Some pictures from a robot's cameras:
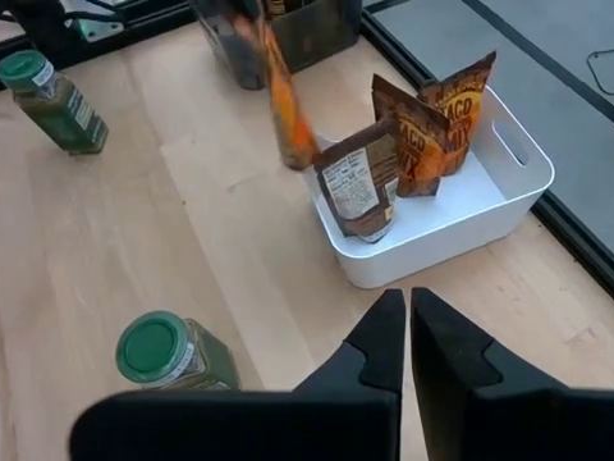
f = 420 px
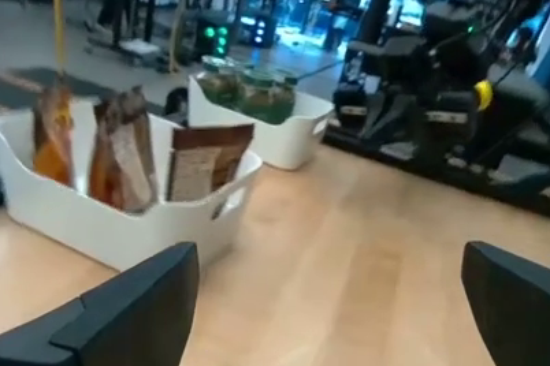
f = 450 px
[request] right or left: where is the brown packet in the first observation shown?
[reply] right
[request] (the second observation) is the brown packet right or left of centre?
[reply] left
